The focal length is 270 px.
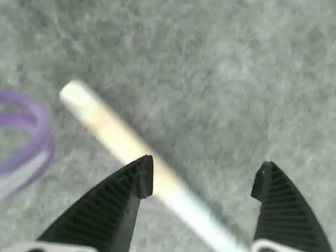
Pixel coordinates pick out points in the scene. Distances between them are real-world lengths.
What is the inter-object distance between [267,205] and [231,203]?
5.7cm

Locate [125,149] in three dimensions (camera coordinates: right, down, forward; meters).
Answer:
(-0.021, 0.011, 0.130)

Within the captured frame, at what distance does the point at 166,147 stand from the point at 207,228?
51mm

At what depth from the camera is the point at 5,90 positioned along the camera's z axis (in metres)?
0.125

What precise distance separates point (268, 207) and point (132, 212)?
5.1 centimetres

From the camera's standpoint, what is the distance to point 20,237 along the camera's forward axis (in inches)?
6.15

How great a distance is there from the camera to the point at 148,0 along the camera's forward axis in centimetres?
11.2

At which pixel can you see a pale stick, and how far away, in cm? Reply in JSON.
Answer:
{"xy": [116, 135], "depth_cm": 12.7}

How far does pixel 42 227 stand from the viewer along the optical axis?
0.154m

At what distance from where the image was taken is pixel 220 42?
0.118 metres

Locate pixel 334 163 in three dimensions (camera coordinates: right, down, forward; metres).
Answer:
(0.088, 0.020, 0.140)

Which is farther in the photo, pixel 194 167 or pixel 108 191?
pixel 194 167

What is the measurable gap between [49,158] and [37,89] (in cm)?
3.6

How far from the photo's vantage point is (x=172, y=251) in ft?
0.526

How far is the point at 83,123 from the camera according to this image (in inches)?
5.15

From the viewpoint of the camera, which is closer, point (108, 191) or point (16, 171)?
point (108, 191)

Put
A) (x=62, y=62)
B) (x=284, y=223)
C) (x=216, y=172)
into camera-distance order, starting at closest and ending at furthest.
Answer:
(x=284, y=223)
(x=62, y=62)
(x=216, y=172)

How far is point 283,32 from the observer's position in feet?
0.384
